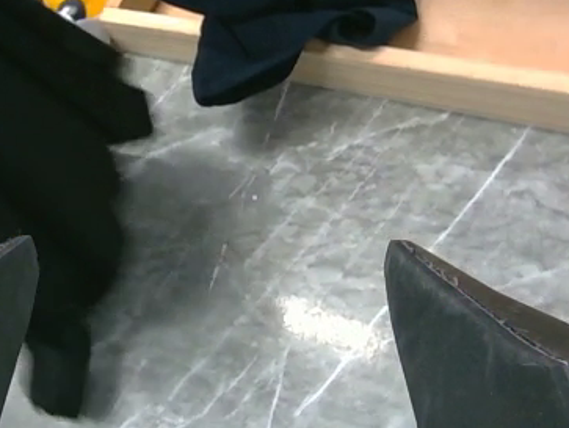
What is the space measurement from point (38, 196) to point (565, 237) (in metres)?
0.35

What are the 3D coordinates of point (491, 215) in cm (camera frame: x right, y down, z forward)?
(14.8, 0.0, 45.9)

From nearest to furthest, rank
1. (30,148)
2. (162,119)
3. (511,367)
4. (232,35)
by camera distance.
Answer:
(511,367)
(30,148)
(232,35)
(162,119)

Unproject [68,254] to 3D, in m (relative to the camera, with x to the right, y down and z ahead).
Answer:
(-0.150, 0.028, 0.417)

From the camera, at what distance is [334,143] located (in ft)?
1.69

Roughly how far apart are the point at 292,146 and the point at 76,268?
0.673ft

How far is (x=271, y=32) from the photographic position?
1.583 ft

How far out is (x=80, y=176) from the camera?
1.286 feet

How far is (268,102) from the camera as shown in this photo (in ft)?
1.80

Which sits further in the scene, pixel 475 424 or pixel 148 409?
pixel 148 409

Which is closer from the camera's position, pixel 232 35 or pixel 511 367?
pixel 511 367

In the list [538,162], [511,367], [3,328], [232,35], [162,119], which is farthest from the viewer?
[162,119]

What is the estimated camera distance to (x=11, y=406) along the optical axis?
0.50m

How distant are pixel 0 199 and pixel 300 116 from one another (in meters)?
0.27

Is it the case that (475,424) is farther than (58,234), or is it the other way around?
(58,234)

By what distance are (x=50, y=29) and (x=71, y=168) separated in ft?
0.29

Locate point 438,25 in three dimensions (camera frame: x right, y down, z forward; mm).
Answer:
(129, -160, 527)

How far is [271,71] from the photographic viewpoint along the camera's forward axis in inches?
18.84

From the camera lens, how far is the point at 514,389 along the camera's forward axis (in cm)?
8.8

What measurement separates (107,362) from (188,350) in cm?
7.1

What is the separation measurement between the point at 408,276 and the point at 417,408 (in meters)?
0.03

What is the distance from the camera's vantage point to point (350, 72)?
0.50m

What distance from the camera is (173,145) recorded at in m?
0.56
